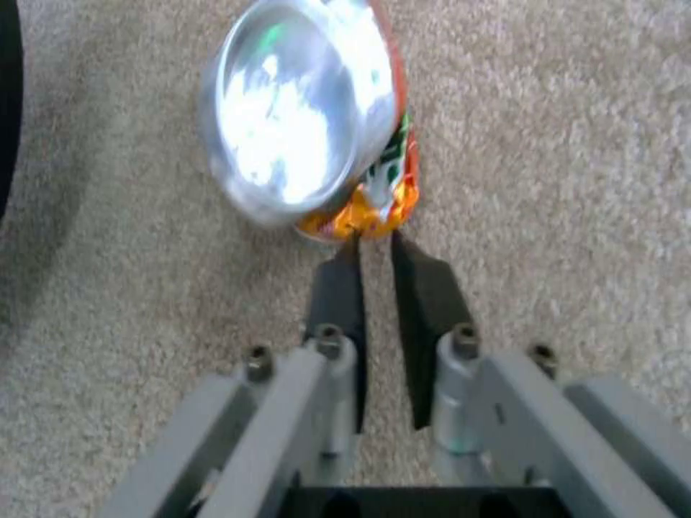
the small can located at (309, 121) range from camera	113mm.
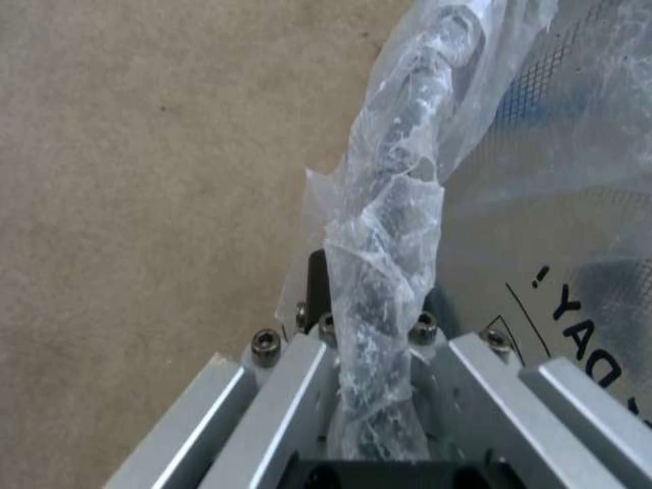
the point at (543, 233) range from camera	198mm.
